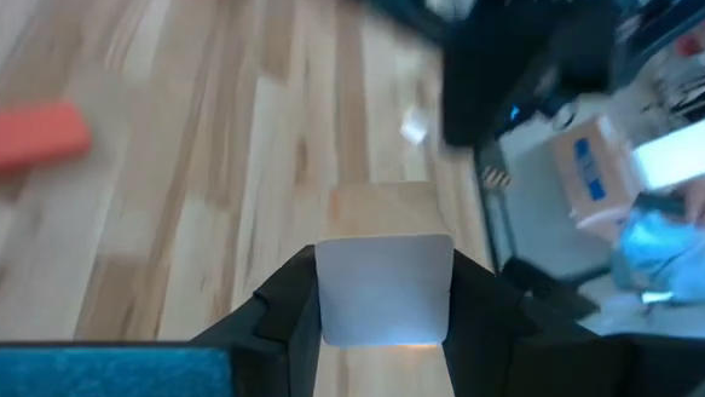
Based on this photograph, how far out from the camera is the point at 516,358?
6.1 centimetres

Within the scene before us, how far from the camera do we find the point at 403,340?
9.2 centimetres

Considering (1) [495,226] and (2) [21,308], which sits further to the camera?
(1) [495,226]

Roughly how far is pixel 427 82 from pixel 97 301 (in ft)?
1.511

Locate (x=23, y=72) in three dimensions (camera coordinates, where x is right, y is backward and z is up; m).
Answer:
(-0.208, -0.240, 0.080)

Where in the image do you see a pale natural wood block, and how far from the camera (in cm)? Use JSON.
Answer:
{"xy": [385, 288], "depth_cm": 8.7}

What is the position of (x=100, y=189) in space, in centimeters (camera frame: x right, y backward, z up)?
(-15.9, -24.2, 0.6)

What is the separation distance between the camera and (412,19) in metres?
0.562

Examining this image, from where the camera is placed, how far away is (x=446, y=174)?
0.480 meters

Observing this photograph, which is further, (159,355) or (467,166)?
(467,166)

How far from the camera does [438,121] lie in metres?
0.516

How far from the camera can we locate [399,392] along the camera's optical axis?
0.321 m

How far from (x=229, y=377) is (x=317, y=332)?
5.2 cm

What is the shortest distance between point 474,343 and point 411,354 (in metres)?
0.292

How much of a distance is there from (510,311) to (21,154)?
0.855 ft

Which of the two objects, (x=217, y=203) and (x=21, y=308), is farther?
(x=217, y=203)

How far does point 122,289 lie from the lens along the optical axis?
0.752 ft

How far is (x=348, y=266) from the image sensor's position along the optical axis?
0.283 feet
